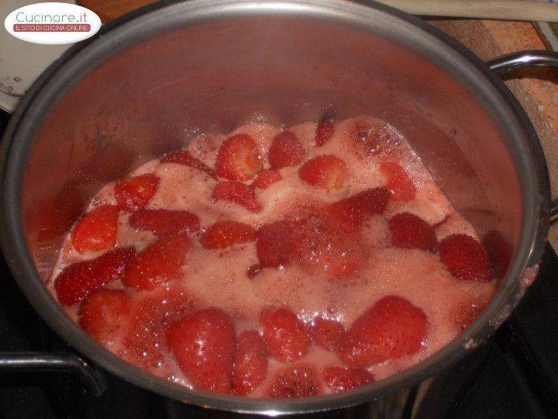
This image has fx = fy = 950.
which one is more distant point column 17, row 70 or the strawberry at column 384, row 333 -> Point column 17, row 70 lies farther out.
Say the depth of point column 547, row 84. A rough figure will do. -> About 43 centimetres.
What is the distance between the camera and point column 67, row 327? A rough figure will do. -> Roughly 31 centimetres.
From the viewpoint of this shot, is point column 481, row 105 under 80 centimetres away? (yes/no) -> yes
